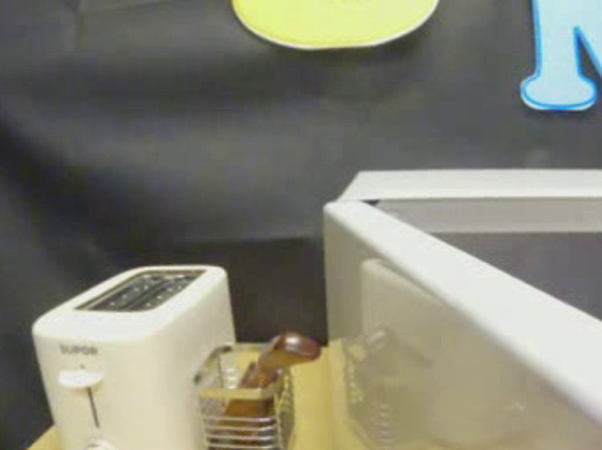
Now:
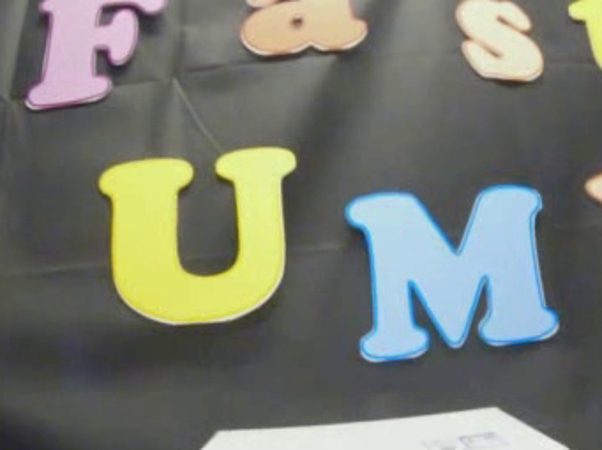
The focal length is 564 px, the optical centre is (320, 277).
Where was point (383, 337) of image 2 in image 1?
[547, 83]
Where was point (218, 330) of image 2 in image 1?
[357, 61]
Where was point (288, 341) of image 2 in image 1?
[438, 80]
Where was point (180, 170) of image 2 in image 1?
out of view
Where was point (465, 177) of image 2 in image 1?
out of view
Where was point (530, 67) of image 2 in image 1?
out of view
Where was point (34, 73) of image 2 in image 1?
out of view
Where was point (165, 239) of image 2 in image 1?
out of view
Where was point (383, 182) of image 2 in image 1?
out of view
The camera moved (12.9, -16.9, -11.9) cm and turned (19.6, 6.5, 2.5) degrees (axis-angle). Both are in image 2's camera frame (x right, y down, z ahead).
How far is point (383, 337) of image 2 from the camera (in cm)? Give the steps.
Same point in image 1: (547, 83)
Lens distortion: too large to triangulate
Estimated depth ≈ 95.9 cm
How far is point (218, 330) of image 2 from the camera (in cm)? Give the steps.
Same point in image 1: (357, 61)
Lens distortion: too large to triangulate
Estimated depth ≈ 93.8 cm
